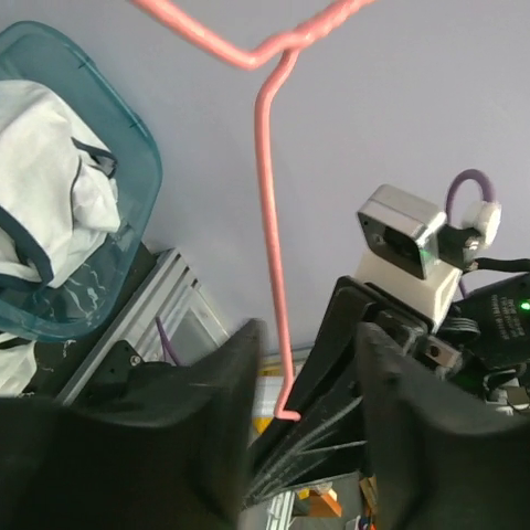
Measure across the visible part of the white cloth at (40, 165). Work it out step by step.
Actual size ≈ 23.2 cm
Opposite edges: (40, 85), (40, 283)
Size in pixels = 283 - 85 = 198 px
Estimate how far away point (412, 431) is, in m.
0.067
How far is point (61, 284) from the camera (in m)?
0.543
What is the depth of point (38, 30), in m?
0.499
